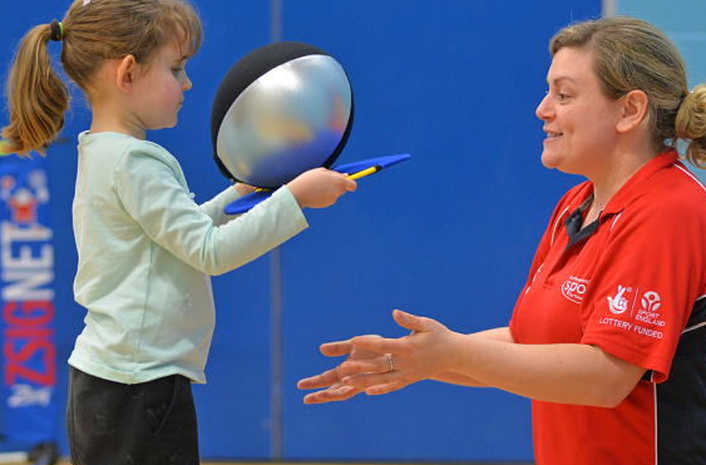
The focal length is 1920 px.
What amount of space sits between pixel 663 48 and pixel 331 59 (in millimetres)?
567

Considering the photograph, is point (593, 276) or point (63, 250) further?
point (63, 250)

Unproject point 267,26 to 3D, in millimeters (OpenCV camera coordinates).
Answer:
(-342, -826, 7753)

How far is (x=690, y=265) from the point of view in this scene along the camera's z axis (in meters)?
2.60

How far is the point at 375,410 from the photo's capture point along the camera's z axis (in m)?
7.76

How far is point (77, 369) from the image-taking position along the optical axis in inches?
125

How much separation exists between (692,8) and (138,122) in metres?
4.52

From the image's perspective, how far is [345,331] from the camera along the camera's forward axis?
7.77 metres

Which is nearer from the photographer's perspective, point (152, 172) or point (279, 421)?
point (152, 172)

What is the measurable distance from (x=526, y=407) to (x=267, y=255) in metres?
1.20

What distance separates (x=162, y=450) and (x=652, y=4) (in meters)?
4.72

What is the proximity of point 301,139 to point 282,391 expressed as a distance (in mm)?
4927

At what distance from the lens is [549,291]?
3.01m

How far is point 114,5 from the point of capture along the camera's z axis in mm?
3094

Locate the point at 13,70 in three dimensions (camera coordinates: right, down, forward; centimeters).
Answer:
(-57, -27, 325)

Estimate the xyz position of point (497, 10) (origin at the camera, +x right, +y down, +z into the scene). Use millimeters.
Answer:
(567, -872, 7564)

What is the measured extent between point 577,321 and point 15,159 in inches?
195

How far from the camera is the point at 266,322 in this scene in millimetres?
7820

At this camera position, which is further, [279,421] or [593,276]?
[279,421]

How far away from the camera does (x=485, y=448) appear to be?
768 centimetres

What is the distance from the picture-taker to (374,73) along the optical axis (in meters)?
7.70
